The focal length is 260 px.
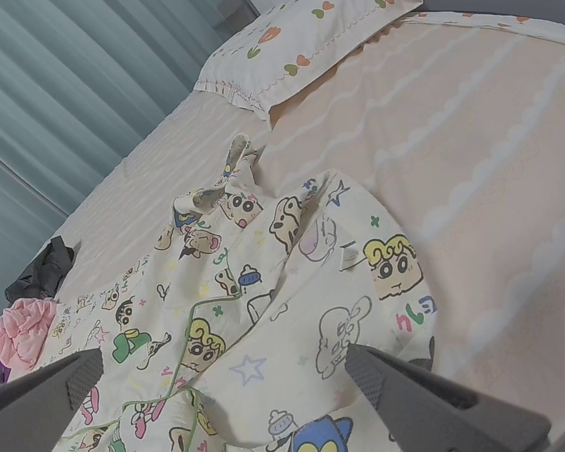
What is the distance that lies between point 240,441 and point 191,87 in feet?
5.28

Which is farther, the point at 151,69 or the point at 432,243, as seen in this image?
the point at 151,69

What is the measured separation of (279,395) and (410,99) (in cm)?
31.2

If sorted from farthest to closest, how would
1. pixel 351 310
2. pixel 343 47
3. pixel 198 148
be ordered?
pixel 198 148
pixel 343 47
pixel 351 310

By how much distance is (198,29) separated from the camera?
119.0cm

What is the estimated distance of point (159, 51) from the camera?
1.15 metres

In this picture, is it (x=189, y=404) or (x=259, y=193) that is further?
(x=259, y=193)

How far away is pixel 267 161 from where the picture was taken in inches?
13.26

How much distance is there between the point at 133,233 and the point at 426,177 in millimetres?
473

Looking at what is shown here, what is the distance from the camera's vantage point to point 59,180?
3.980ft

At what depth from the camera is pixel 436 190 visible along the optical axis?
0.20m

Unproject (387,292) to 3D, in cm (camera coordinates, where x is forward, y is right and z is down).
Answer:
(14.6, 6.1, 3.7)

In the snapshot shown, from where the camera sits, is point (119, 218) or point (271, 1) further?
point (271, 1)

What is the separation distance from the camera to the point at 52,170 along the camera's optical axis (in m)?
1.17

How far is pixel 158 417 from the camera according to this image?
6.29 inches

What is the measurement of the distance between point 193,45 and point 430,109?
1.47m

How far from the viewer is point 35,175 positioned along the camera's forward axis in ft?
3.68

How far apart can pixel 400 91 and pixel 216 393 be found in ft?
1.19

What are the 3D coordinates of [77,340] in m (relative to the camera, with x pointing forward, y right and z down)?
(0.300, -0.308, 0.185)

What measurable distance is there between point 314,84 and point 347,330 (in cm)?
39.9

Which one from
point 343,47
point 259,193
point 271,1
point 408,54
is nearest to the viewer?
point 259,193

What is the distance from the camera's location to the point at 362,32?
1.298ft

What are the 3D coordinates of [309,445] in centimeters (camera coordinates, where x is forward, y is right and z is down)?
(10.7, 1.9, 10.6)
